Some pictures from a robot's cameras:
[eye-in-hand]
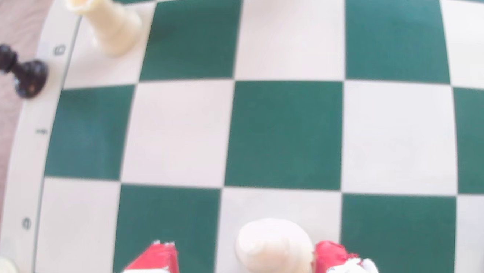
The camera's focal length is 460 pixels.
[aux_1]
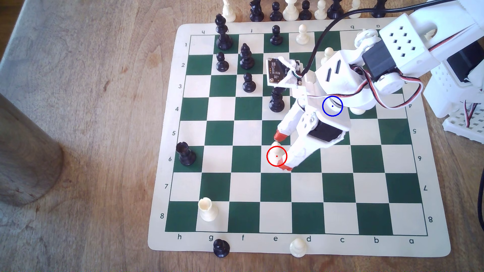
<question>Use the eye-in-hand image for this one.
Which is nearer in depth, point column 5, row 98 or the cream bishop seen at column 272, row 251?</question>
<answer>The cream bishop seen at column 272, row 251 is the nearer one.</answer>
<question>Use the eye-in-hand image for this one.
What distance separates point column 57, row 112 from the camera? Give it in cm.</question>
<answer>I'd estimate 16.3cm.</answer>
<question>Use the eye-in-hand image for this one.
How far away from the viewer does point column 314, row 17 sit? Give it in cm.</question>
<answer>About 15.1cm.</answer>
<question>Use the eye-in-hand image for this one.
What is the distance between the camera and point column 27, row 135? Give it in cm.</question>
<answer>16.3cm.</answer>
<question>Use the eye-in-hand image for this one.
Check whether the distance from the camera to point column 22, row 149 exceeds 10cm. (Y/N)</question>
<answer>Y</answer>
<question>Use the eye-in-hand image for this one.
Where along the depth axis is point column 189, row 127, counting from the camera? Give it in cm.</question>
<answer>Somewhere near 14.8cm.</answer>
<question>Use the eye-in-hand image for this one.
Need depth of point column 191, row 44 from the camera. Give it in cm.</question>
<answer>It's 15.8cm away.</answer>
